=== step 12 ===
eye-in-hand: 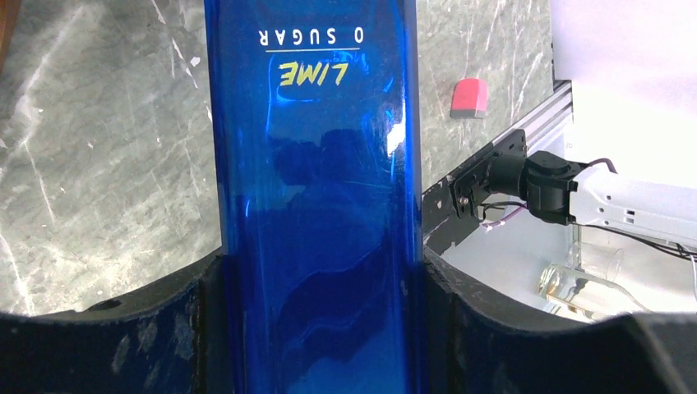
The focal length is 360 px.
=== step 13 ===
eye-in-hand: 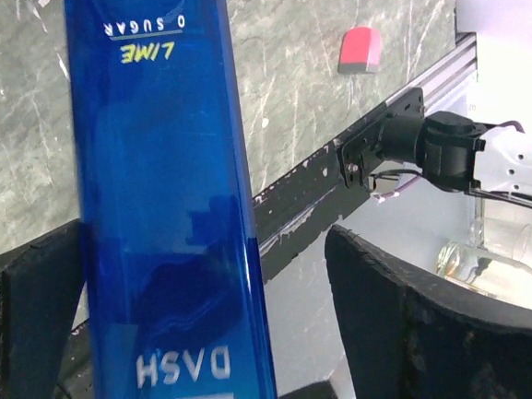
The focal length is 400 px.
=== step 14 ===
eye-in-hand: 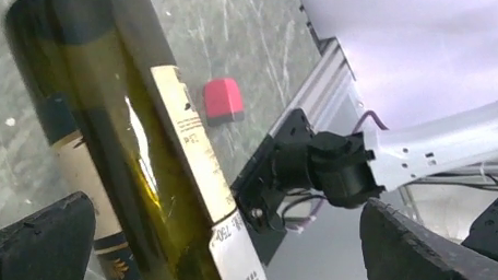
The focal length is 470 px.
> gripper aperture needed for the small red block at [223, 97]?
4.7 cm
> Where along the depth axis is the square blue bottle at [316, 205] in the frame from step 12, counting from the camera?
10.9 cm
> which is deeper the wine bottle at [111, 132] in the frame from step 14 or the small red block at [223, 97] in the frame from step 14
the small red block
